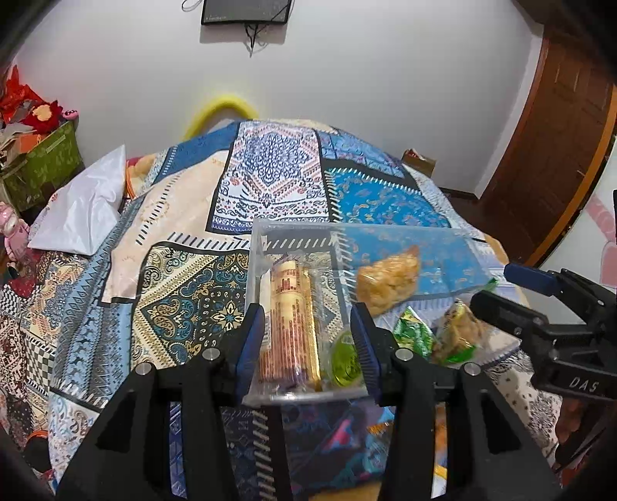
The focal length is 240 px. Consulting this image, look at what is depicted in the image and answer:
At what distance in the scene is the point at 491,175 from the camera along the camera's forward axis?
155.9 centimetres

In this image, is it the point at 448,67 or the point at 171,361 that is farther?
the point at 448,67

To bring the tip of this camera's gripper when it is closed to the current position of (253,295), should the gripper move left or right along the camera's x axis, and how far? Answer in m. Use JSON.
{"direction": "left", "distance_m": 0.040}

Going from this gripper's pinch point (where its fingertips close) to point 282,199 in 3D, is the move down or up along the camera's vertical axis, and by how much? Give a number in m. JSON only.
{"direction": "up", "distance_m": 0.110}

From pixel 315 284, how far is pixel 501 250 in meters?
0.426

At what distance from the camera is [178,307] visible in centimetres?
22.9

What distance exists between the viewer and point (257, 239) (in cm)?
20.5

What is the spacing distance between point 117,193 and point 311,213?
58.7 centimetres

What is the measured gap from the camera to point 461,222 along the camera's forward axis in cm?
40.2

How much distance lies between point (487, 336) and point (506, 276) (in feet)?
0.225

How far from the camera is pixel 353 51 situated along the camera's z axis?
87.7 centimetres

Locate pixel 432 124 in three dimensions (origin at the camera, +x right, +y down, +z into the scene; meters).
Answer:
(0.806, -0.819, 1.250)

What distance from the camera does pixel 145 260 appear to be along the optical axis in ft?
0.767

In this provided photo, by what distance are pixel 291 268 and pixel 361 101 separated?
1.269m

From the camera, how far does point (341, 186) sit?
0.371m

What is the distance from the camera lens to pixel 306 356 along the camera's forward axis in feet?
0.520

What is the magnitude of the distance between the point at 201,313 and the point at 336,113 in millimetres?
1257

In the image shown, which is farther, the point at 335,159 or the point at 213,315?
the point at 335,159

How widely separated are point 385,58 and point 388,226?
1244 mm

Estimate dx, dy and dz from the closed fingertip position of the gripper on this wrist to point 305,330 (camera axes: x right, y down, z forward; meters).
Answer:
(-0.002, 0.026, 0.042)

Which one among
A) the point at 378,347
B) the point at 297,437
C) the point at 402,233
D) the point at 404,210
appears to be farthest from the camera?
the point at 404,210

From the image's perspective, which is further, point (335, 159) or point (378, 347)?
point (335, 159)

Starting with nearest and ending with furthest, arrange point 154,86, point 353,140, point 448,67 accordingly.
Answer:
point 353,140, point 154,86, point 448,67

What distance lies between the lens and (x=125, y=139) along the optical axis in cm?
93.4

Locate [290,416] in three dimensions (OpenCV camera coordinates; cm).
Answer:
(-1.6, 14.2, 16.4)

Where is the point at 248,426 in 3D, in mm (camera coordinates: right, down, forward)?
(-51, 150, 153)

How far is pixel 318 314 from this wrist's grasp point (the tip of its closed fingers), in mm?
111
